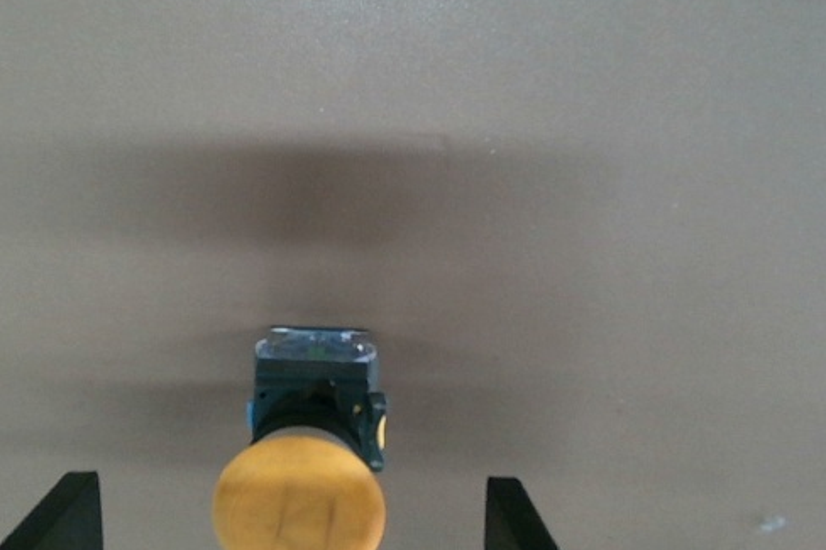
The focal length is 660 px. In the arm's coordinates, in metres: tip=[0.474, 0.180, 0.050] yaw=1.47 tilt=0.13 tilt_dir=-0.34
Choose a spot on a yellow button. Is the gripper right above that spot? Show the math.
Yellow button: pixel (298, 513)
Going straight down, the gripper lands at: (299, 493)
Offset right in the picture ≈ 0.003 m
Offset up in the picture ≈ 0.010 m, ignoring height (the point only appears below the landing spot because of the viewpoint)
Picture right, in the arm's axes = (cos(yaw), sin(yaw)) = (cos(1.47), sin(1.47)) = (0.101, 0.995)
Picture up, in the arm's axes = (-sin(yaw), cos(yaw)) = (-0.995, 0.101)
Move = offset right × picture right + offset up × picture up = 0.003 × (0.101, 0.995) + 0.010 × (-0.995, 0.101) = (-0.010, 0.004) m
Goal = tip + move = (0.474, 0.180) + (-0.010, 0.004) = (0.464, 0.184) m
Distance to move = √((-0.010)² + 0.004²) = 0.011 m
Lined up (within 0.02 m)? 0.011 < 0.02, so yes
